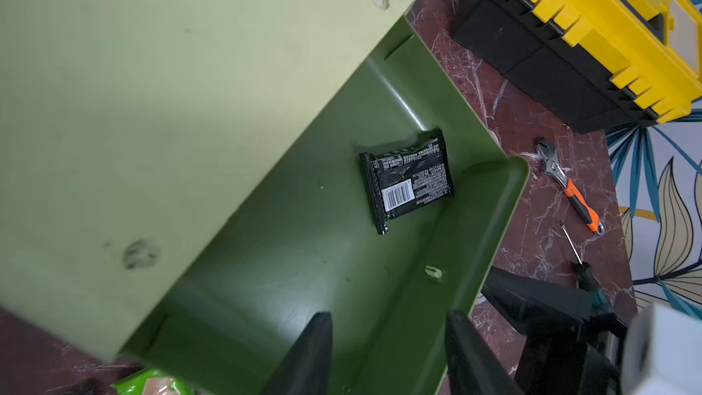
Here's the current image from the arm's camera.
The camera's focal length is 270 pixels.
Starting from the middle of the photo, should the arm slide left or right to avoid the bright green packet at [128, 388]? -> right
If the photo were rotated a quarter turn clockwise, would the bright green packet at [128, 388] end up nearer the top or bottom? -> top
